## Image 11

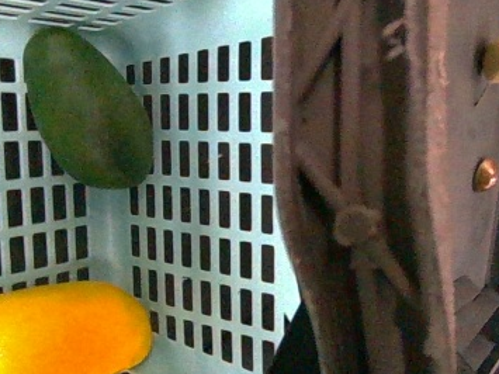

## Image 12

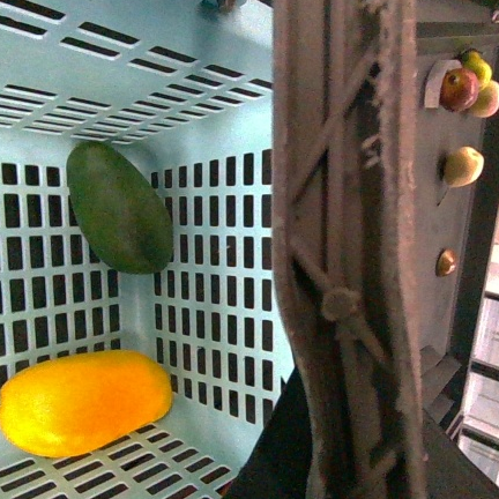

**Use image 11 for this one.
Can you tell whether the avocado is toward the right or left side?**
left

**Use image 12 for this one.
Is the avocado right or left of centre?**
left

